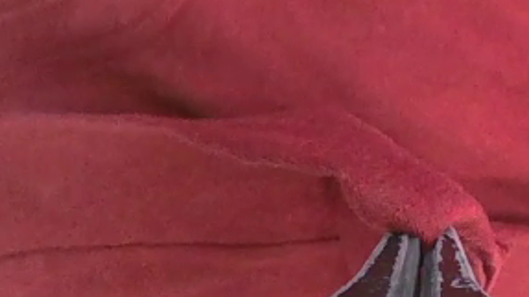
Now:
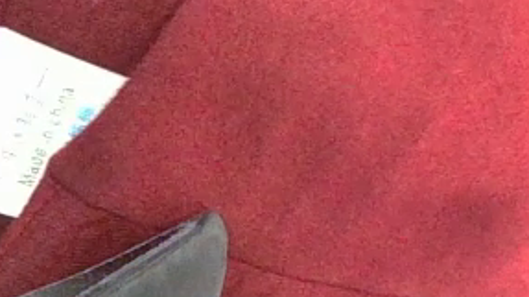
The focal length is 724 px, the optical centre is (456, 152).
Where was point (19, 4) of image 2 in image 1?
out of view
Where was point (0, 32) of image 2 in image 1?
out of view
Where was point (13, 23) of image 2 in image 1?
out of view
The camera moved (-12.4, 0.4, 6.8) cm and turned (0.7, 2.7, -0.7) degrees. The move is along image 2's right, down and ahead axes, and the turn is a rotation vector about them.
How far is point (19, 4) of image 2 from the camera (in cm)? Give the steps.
Match in image 1: out of view, so can't triangulate
Depth ≈ 12.4 cm
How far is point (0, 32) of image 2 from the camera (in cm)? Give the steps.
Match in image 1: out of view, so can't triangulate
Depth ≈ 12.3 cm
